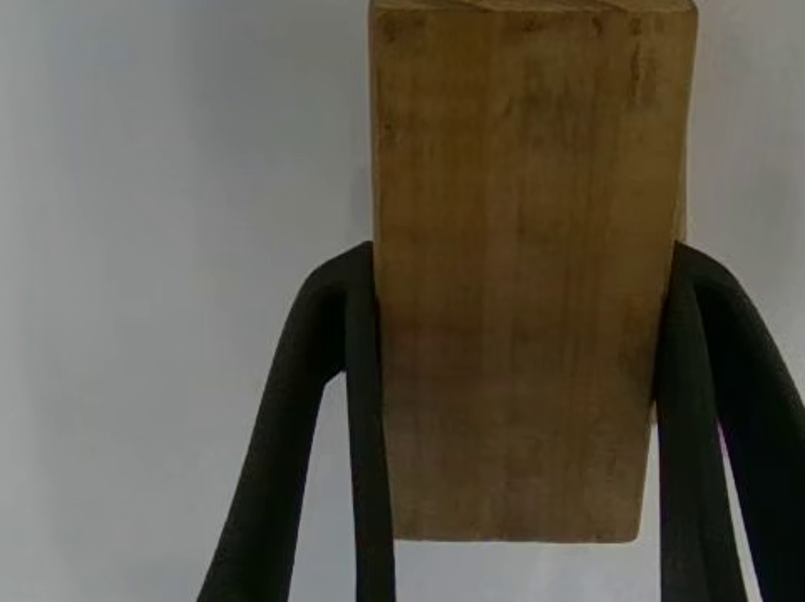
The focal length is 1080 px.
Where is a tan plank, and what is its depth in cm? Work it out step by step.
Pixel: (531, 72)
Edges: (375, 260), (668, 260)
Span in the image = 668 − 375 = 293 px
Actual span ≈ 3.3 cm
Depth = focal length × actual span / span in the image = 1080 × 3.3 / 293 = 12.2 cm
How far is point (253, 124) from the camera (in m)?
0.191
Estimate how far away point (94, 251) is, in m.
0.203
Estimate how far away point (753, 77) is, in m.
0.184
